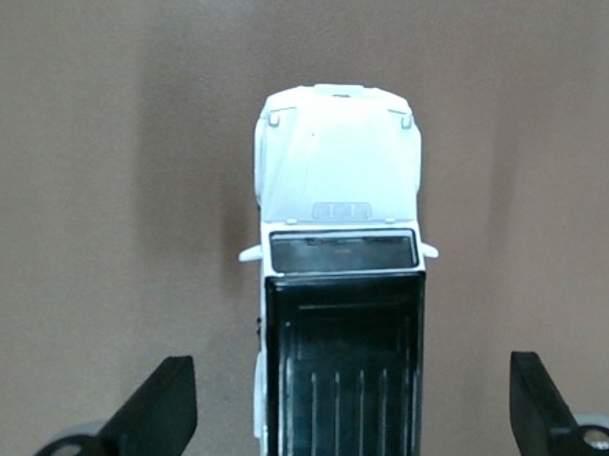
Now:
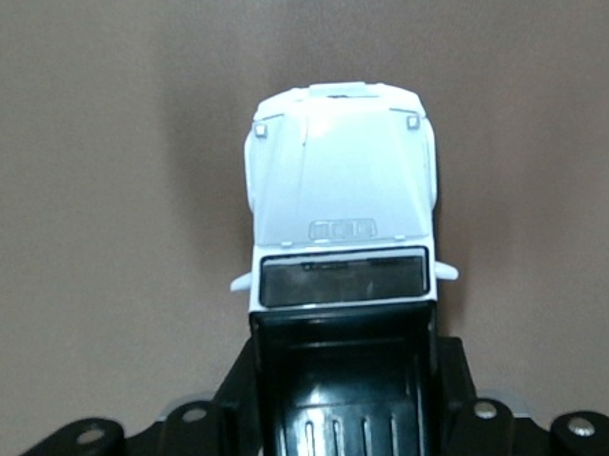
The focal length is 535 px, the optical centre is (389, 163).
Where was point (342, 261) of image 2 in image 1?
moved
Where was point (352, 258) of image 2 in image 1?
moved
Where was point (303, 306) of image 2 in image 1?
moved
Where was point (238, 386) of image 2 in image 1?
on the gripper
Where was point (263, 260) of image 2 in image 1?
moved
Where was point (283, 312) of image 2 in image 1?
moved
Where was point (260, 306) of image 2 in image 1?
moved
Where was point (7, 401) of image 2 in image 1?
out of view
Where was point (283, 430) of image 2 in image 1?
moved
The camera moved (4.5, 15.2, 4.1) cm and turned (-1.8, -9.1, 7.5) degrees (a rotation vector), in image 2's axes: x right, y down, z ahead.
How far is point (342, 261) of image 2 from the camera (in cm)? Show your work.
Match in image 1: it moved, so can't triangulate
Depth by eye ≈ 12.6 cm
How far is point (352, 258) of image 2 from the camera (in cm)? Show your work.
Match in image 1: it moved, so can't triangulate
Depth by eye ≈ 12.7 cm
